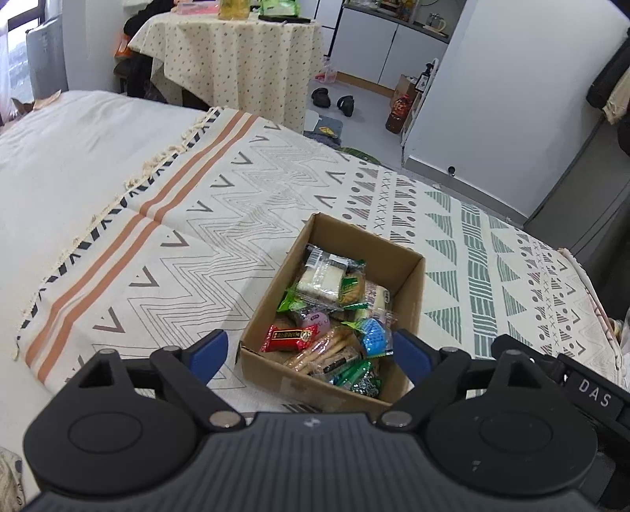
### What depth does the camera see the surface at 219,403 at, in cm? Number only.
6.5

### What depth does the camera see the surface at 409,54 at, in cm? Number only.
195.7

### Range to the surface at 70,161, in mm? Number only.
473

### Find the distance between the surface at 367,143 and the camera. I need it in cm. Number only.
166.2

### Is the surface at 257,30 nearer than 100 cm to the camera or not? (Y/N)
Y

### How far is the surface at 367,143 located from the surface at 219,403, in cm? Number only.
180.6

